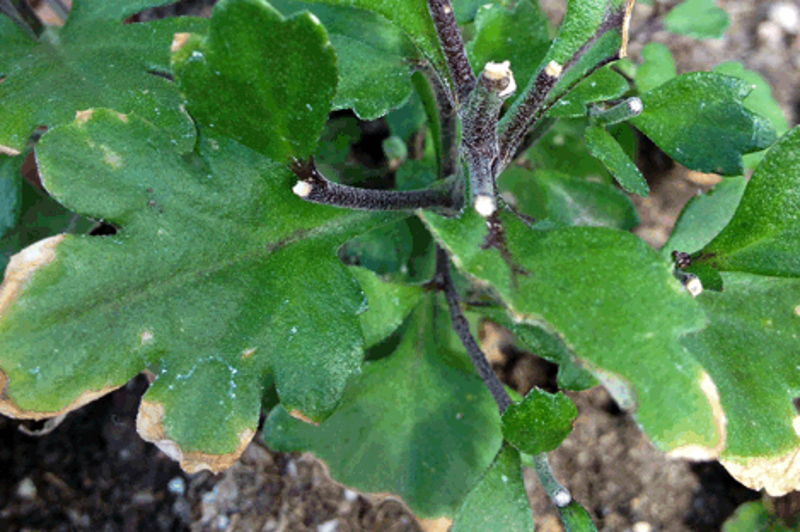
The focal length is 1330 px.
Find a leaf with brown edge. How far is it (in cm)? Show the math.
Location: (174, 292)
Edge pixels: (4, 282), (362, 299)
Apparent span = √((362 − 4)² + (299 − 282)²) = 358 px
True span ≈ 4.2 cm
Depth = focal length × true span ÷ apparent span = 1330 × 4.2 ÷ 358 = 15.6 cm
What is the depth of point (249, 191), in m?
0.162
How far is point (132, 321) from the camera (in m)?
0.152
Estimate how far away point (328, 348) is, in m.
0.157
